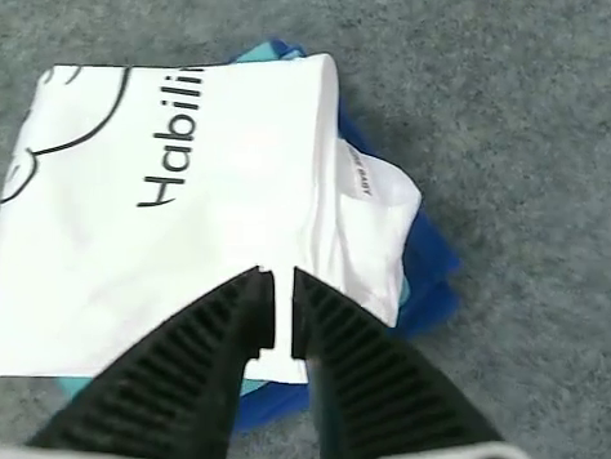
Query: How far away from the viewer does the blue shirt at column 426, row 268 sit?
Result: ~290 mm
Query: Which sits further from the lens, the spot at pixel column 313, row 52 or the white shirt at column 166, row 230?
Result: the spot at pixel column 313, row 52
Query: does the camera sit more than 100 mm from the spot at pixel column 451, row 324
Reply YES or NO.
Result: YES
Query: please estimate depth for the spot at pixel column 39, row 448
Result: ~82 mm
